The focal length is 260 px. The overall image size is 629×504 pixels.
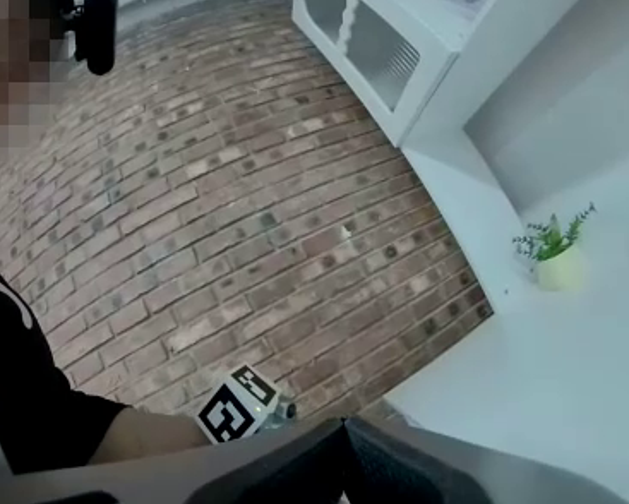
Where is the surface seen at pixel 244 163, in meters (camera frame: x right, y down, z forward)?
(-0.202, -0.253, 0.736)

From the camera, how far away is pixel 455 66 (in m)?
0.40

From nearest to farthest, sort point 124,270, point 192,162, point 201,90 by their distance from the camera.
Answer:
point 124,270, point 192,162, point 201,90

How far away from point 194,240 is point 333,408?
55.6cm

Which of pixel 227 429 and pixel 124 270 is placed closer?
pixel 227 429

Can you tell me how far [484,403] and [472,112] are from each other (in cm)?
72.1

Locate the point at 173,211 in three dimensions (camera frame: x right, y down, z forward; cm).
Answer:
(-38.1, -11.5, 67.9)

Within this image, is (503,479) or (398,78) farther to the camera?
(398,78)

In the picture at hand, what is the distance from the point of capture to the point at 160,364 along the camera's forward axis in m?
0.57

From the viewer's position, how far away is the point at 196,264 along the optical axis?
64.4 centimetres

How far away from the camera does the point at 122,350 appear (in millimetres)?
564

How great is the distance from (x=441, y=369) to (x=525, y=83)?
731mm

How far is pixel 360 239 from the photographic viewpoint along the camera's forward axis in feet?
2.31

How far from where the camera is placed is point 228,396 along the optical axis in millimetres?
227

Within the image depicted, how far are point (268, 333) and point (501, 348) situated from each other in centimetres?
51.3

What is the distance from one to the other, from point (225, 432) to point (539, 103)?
0.89 m

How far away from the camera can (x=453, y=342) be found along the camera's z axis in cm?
64.4

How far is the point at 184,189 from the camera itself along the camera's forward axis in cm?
70.0

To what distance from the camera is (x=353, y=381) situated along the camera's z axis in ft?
1.95

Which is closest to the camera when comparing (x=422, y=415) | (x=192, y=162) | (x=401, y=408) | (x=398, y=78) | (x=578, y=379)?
(x=578, y=379)

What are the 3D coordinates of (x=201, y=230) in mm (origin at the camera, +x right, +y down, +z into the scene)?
(-297, -60, 671)

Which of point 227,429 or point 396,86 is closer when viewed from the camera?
point 227,429

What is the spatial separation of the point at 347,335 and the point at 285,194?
411mm
